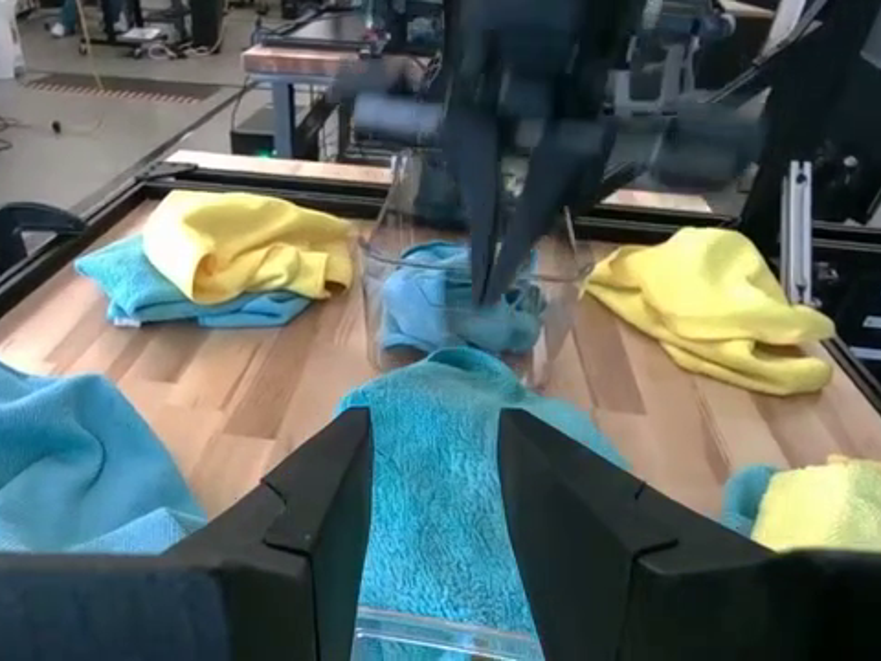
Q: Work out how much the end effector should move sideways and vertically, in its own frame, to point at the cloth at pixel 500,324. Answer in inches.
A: right by 2.8 in, down by 3.4 in
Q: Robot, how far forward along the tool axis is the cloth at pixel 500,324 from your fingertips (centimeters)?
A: approximately 32.0 cm
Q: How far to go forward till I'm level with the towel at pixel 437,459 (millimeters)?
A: approximately 134 mm
